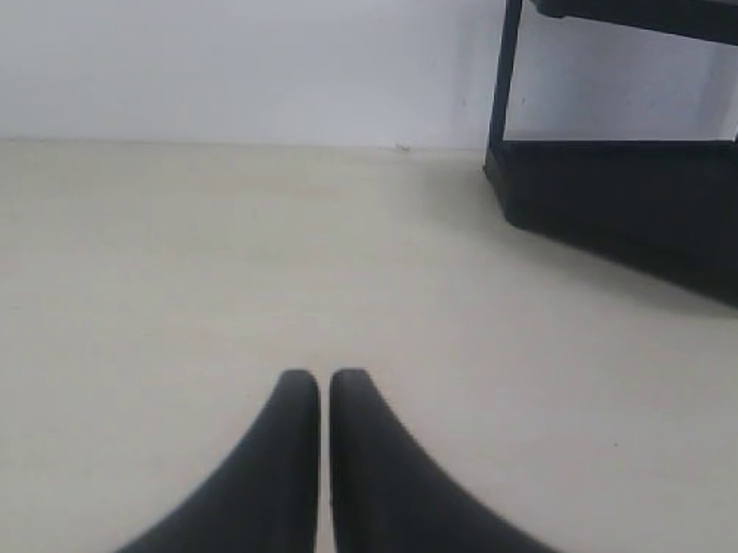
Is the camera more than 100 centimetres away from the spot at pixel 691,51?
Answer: No
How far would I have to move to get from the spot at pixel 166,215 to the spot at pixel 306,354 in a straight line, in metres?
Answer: Approx. 0.210 metres
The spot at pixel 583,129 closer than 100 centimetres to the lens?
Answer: Yes
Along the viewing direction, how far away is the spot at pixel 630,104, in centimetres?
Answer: Approx. 66.0 centimetres
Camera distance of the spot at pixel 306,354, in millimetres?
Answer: Approx. 430 millimetres
